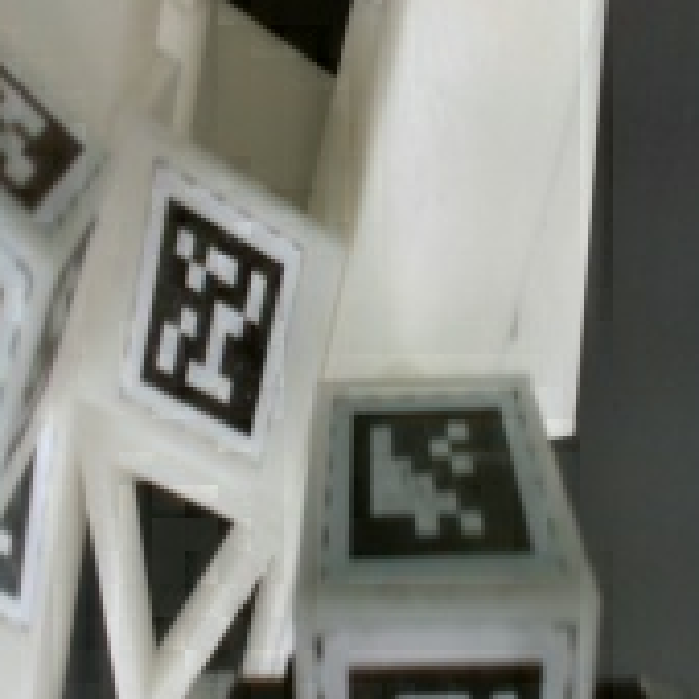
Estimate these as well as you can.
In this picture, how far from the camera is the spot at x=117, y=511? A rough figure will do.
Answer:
13 cm
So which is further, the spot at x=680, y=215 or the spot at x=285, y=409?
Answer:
The spot at x=680, y=215
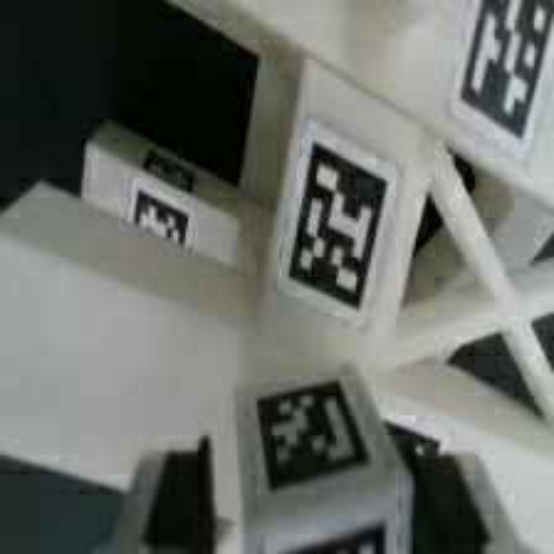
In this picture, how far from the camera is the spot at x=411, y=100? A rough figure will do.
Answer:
9 cm
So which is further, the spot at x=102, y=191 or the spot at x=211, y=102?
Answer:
The spot at x=211, y=102
